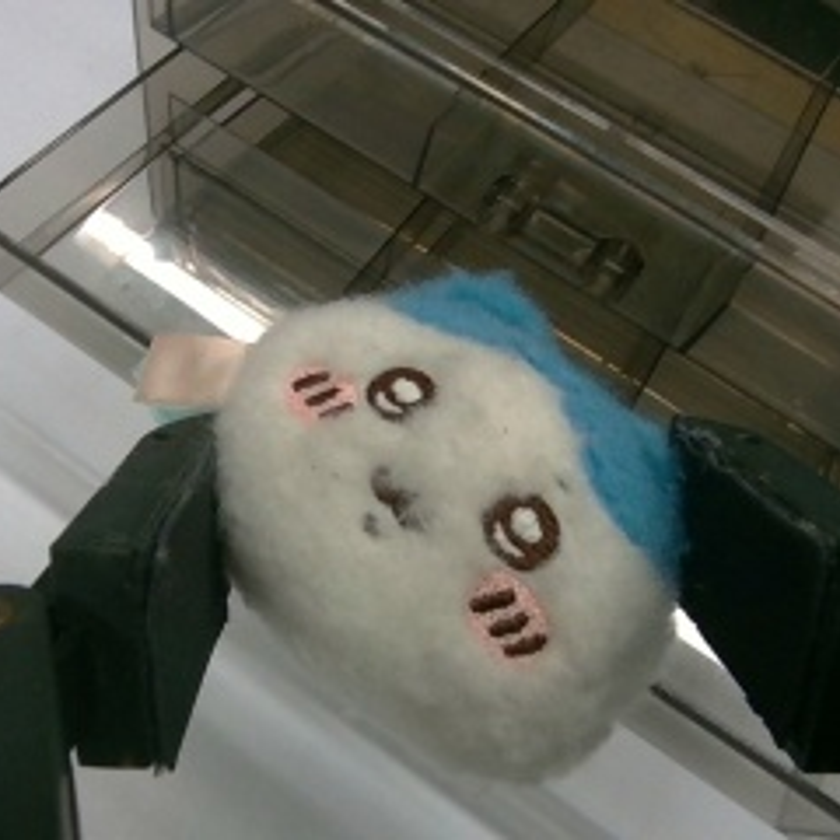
width of the small plush toy in scene: 5.2 cm.
